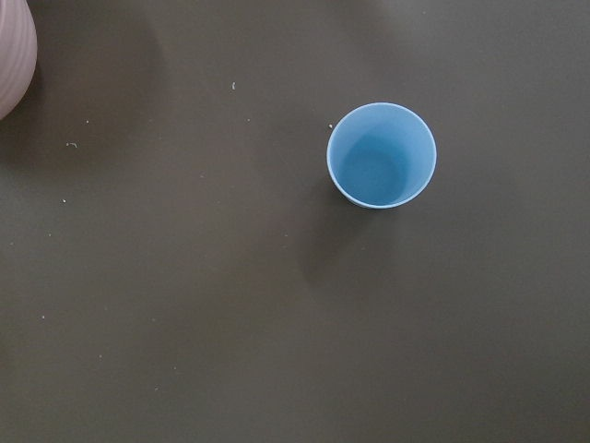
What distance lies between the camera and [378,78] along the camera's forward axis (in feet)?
1.302

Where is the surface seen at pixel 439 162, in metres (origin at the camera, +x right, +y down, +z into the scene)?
(0.129, -0.055, 0.385)

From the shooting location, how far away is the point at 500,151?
0.381 m

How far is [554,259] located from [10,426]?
0.510 meters

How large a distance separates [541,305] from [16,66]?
0.487 m

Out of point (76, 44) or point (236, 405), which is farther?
point (76, 44)

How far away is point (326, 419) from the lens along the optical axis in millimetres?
370

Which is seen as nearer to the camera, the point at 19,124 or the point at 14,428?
the point at 14,428

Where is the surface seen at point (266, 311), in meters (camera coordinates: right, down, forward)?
(-0.026, 0.078, 0.384)

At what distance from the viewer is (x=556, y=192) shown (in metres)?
0.373

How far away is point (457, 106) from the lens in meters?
0.388

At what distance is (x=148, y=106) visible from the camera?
16.23 inches

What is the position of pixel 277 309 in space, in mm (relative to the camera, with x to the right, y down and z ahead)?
(-16, 76, 383)

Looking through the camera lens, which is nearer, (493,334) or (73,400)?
(493,334)

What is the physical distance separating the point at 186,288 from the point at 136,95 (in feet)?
0.630

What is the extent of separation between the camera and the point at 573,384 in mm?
356

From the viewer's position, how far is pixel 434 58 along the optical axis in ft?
1.294

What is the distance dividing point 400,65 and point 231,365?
31.2cm

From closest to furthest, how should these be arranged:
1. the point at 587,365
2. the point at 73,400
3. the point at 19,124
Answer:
the point at 587,365 → the point at 73,400 → the point at 19,124

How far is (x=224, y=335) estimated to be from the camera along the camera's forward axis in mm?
385

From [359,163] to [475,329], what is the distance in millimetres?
175

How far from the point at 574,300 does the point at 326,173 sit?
0.238 m

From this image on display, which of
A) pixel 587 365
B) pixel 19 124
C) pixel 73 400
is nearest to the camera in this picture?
pixel 587 365
